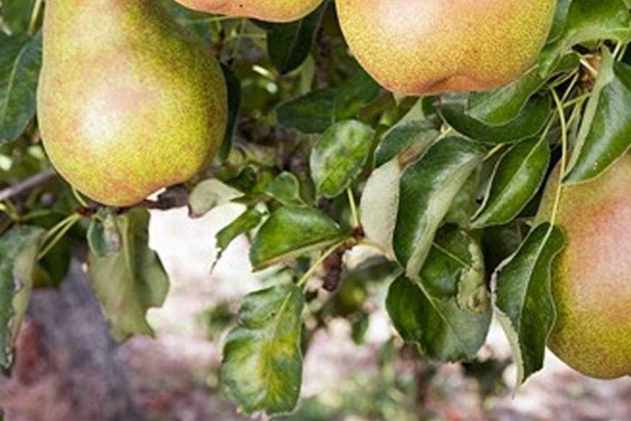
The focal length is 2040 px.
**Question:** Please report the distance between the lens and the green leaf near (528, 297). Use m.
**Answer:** The green leaf near (528, 297) sits about 0.767 m away.

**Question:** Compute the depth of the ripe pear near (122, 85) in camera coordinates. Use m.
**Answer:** Its depth is about 0.783 m.

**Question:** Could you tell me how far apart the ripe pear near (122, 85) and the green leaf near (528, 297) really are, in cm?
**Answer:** Approximately 17.4 cm.

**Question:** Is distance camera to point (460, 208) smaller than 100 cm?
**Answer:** Yes

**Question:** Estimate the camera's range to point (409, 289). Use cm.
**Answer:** The depth is 87.1 cm.

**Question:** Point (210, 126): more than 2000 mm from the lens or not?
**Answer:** No

